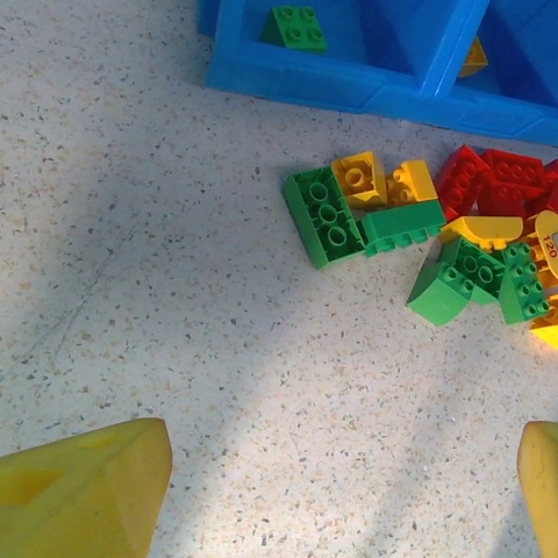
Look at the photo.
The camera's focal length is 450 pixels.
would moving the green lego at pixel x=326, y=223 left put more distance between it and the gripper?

yes

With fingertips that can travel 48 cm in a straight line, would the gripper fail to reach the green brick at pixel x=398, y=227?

no

